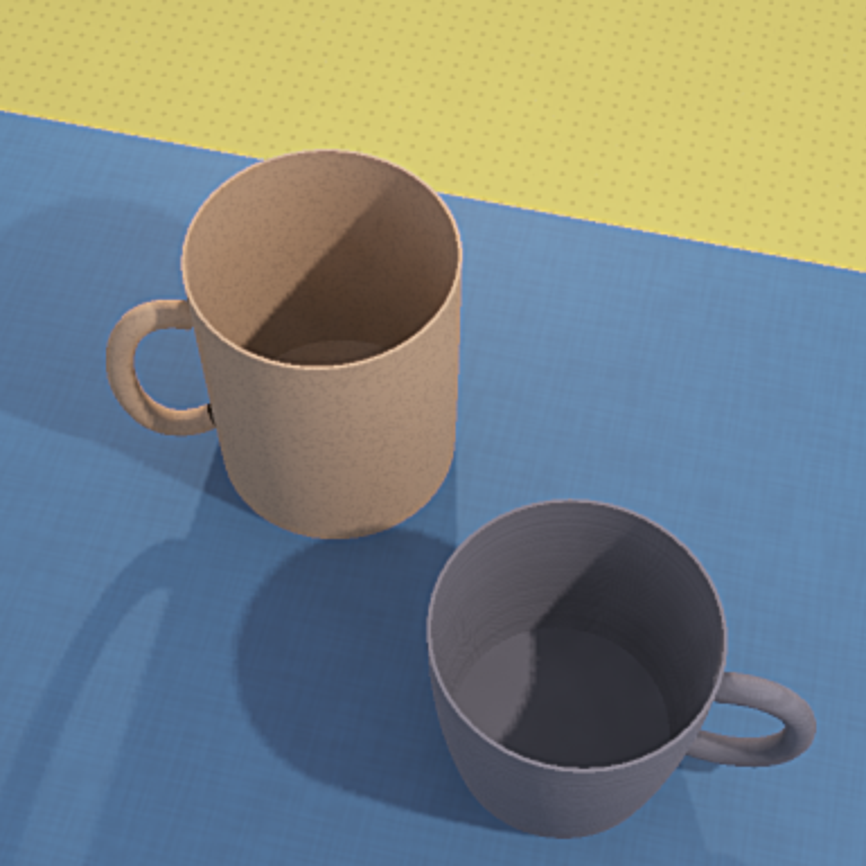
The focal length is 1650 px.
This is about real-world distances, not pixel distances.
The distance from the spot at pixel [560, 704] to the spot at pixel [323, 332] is 18 cm.
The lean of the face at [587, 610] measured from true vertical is 9°.
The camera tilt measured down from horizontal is 58°.
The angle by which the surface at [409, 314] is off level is 89°.
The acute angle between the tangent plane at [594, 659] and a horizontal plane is 0°.
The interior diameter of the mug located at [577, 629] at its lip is 9 cm.
